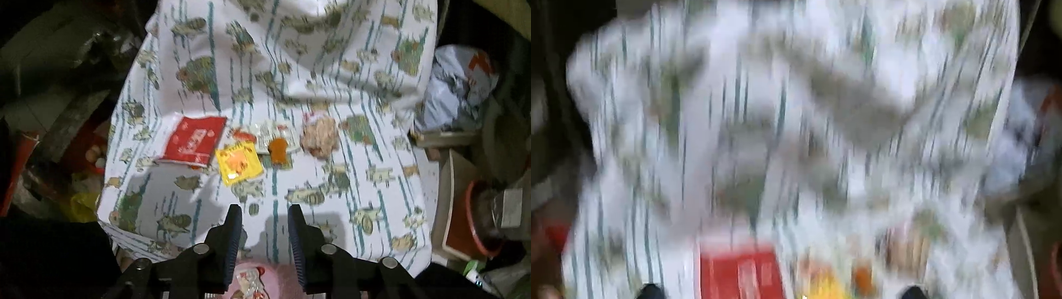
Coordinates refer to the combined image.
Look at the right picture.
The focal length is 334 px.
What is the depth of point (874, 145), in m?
0.454
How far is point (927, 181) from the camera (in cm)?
50.5
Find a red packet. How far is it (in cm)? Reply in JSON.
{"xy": [742, 289], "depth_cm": 36.7}
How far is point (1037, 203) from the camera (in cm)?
67.1
